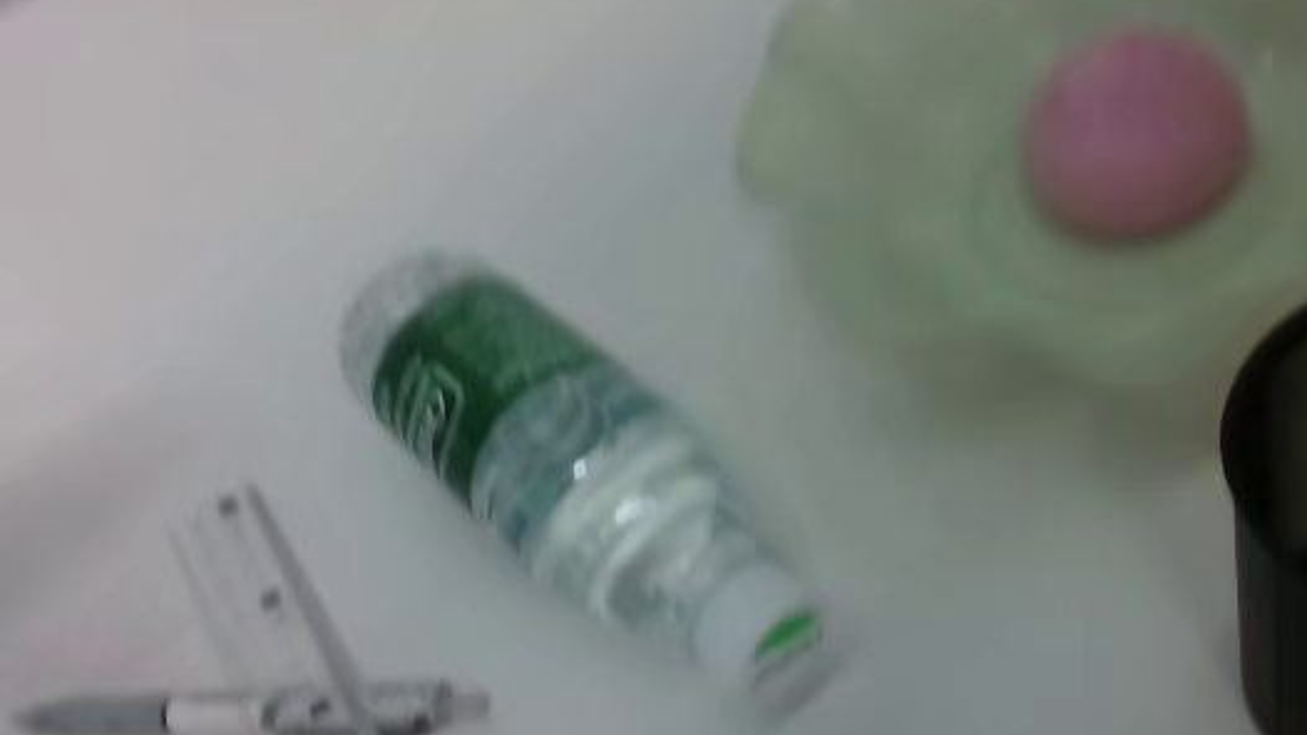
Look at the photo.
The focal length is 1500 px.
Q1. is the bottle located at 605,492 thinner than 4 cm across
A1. Nope

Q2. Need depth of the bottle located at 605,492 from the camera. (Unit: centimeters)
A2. Around 38.3 cm

